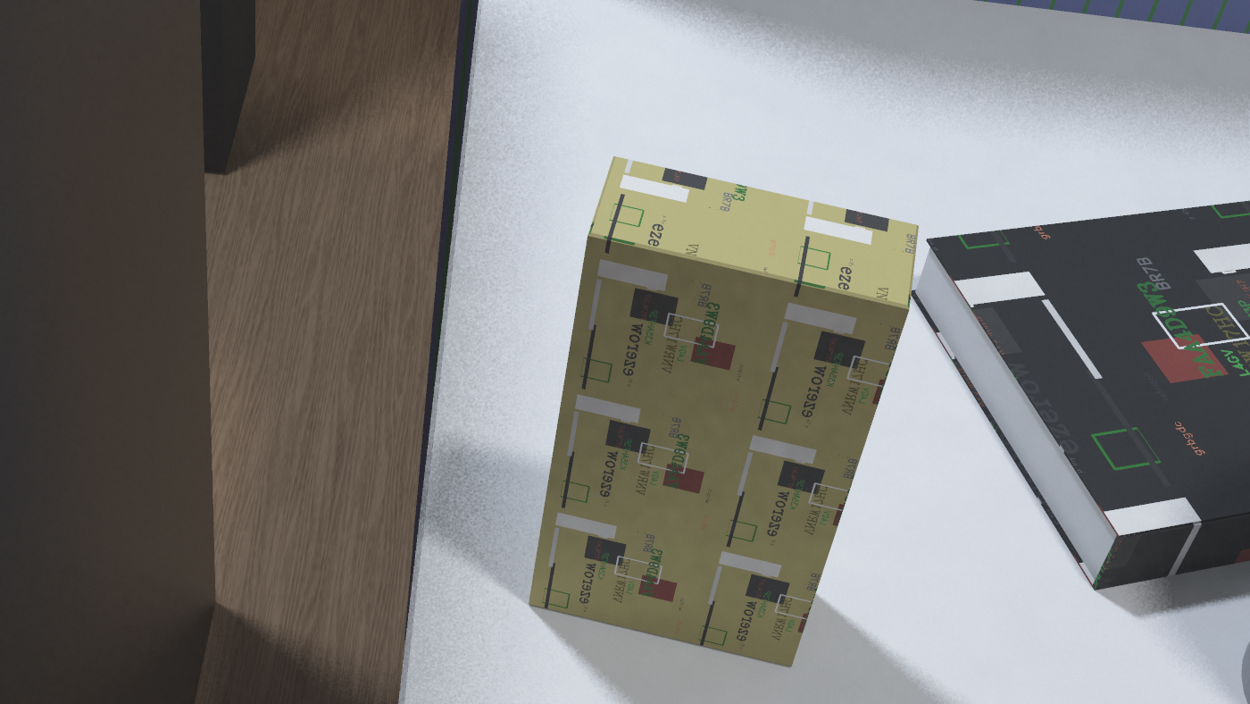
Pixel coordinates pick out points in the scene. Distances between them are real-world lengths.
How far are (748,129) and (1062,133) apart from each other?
0.528ft

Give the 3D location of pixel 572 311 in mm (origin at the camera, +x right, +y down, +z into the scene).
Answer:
(-22, -17, 766)

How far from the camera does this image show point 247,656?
1345 millimetres

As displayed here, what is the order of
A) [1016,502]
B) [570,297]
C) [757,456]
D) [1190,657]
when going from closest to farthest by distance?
[757,456] < [1190,657] < [1016,502] < [570,297]

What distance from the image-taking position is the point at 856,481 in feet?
2.353

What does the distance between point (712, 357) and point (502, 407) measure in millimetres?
181

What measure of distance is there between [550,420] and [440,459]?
0.049m

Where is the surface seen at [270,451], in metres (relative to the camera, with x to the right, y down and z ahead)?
(-0.287, 0.081, 1.490)

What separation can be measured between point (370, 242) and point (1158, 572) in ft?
3.604

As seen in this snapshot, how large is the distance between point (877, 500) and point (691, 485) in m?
0.140

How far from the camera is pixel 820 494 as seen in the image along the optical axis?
587 millimetres

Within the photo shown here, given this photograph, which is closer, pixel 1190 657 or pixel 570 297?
pixel 1190 657

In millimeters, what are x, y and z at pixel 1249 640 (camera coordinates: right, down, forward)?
(233, 107, 686)

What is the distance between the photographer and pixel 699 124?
87.2cm

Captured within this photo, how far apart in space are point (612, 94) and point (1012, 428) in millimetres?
264

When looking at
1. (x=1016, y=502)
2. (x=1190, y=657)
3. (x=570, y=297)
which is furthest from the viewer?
(x=570, y=297)

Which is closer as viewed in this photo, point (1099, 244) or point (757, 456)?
point (757, 456)

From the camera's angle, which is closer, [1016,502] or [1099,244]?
[1016,502]

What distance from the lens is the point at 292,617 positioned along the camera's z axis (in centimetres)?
137.5

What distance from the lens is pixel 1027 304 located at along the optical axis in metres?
0.761

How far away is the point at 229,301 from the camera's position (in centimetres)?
160.9

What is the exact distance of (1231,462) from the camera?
0.709 meters

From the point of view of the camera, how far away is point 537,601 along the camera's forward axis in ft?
2.130
